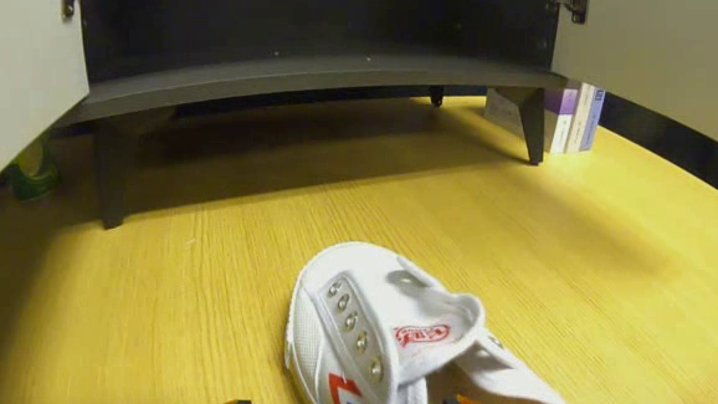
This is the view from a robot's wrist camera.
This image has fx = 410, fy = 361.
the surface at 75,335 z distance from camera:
19.2 cm
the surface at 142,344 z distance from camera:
19.5 cm
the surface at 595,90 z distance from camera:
44.6 cm
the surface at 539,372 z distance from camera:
19.2 cm
